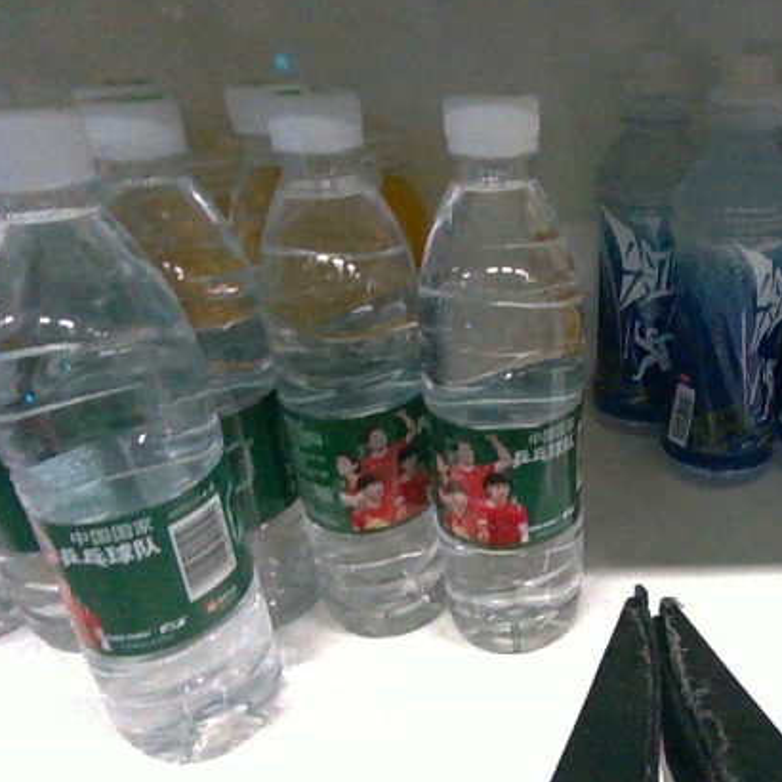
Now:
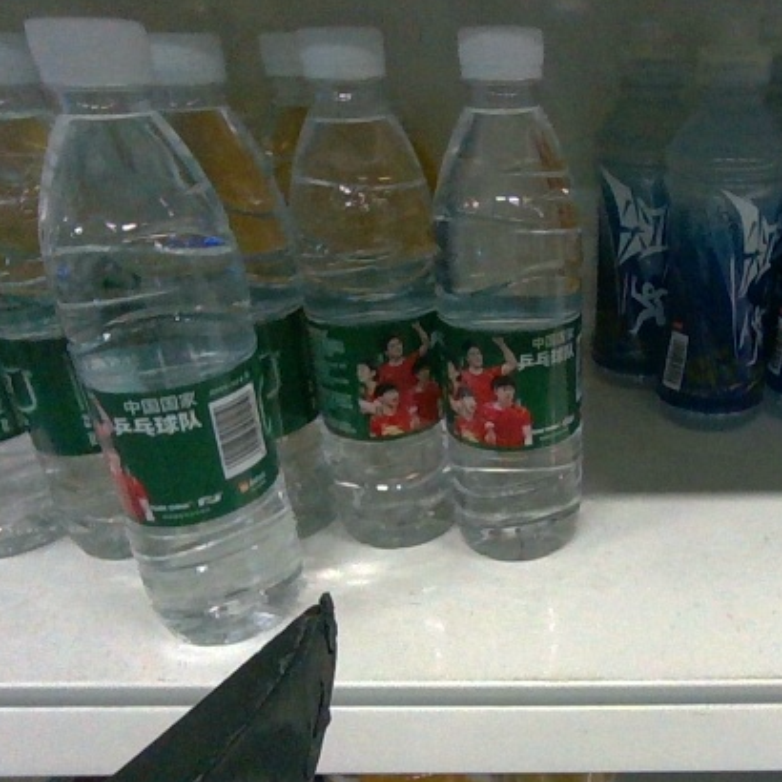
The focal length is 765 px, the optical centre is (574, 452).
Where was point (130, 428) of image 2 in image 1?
[79, 559]
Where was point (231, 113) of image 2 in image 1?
[193, 183]
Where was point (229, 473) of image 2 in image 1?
[194, 595]
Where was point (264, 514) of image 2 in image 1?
[234, 628]
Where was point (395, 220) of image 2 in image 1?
[377, 301]
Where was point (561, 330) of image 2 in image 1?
[560, 423]
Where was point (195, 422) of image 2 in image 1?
[153, 548]
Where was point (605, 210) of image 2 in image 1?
[606, 252]
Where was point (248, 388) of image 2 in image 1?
[214, 500]
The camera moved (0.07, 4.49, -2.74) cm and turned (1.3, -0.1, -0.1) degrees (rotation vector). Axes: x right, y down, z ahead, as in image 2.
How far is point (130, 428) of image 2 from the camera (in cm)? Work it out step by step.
Match in image 1: (79, 559)
Lens distortion: small
With the camera's turn undone = (79, 559) rotated by (-1.3, 0.1, 0.1) degrees = (79, 576)
Parallax in y = 576 − 428 = 148 px
Pixels from centre = 576 − 452 = 124 px
Depth = (focal length × move down − pixels from centre × move ahead) / parallax = (765 × 4.49 − 124 × (-2.74)) / 148 = (3434.85 − (-339.76)) / 148 = 3774.61 / 148 = 25.5 cm
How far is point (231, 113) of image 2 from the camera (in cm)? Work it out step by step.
Match in image 1: (193, 183)
Lens distortion: small
With the camera's turn undone = (193, 183) rotated by (-1.3, 0.1, 0.1) degrees = (198, 202)
Parallax in y = 202 − 113 = 89 px
Pixels from centre = 202 − 452 = -250 px
Depth = (focal length × move down − pixels from centre × move ahead) / parallax = (765 × 4.49 − (-250) × (-2.74)) / 89 = (3434.85 − 685) / 89 = 2749.85 / 89 = 30.9 cm
